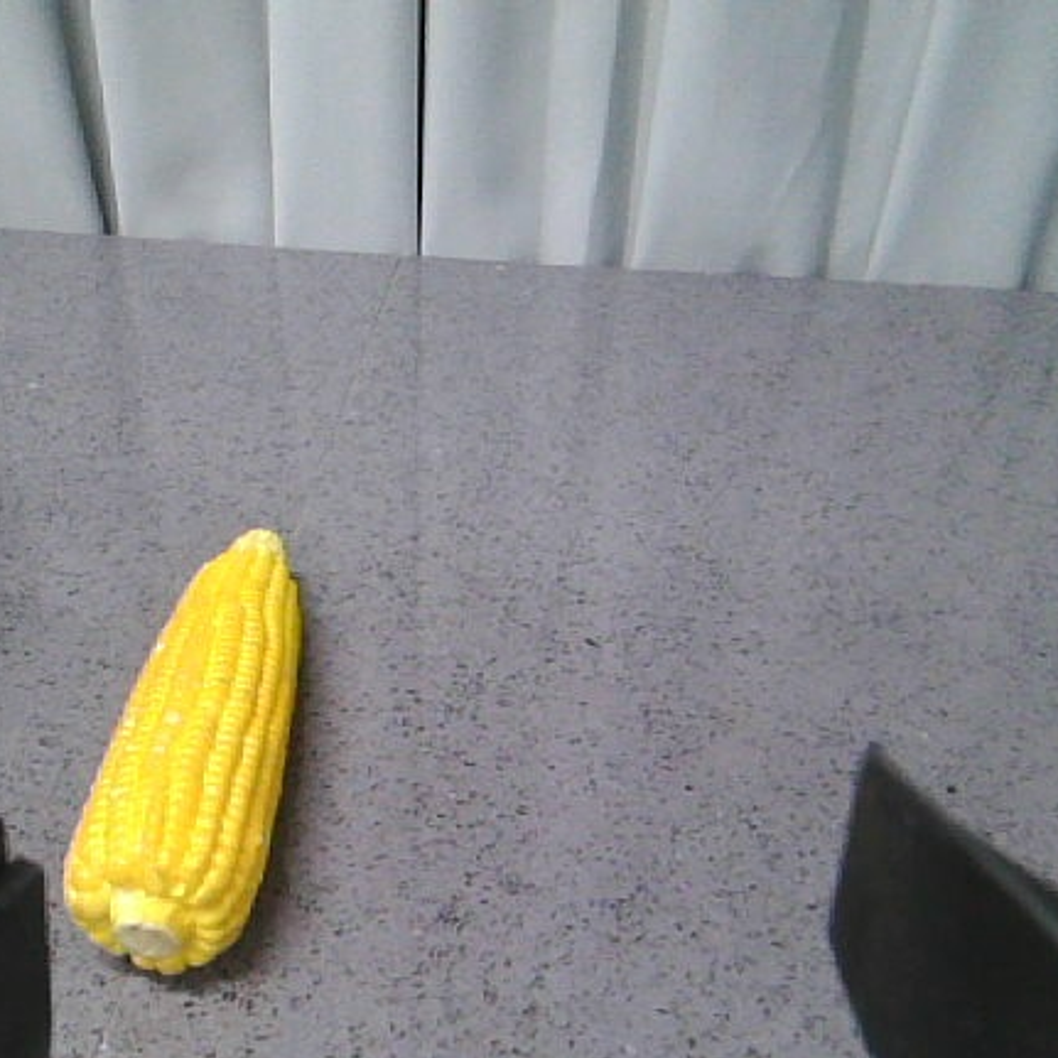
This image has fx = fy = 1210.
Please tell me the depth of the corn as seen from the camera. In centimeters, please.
30.5

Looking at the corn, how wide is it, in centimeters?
4.8

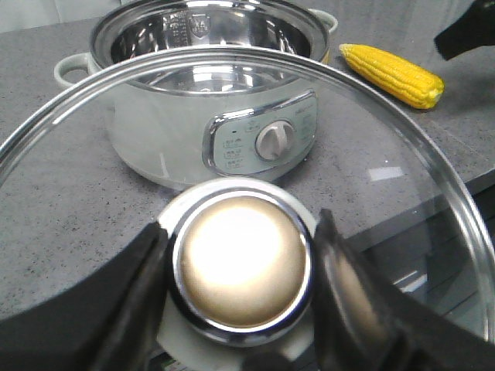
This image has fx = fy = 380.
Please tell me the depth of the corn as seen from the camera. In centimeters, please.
52.5

